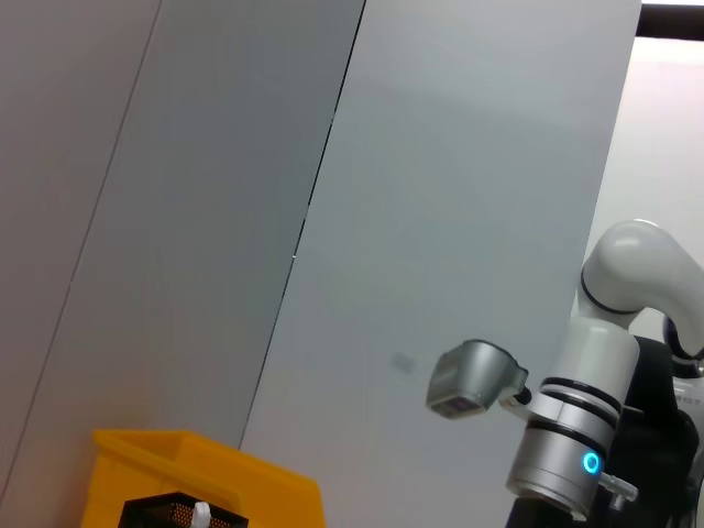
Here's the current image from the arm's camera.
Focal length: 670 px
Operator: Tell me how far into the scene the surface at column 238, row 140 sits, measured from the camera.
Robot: 79.3 cm.
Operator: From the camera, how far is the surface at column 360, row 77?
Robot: 100.1 cm.
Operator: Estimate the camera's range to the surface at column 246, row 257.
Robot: 86.6 cm.
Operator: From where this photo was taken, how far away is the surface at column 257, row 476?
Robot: 70.2 cm.
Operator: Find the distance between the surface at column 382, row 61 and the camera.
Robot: 99.7 cm.
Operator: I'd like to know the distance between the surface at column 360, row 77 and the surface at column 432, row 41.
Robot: 11.7 cm.
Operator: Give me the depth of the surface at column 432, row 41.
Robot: 98.0 cm.
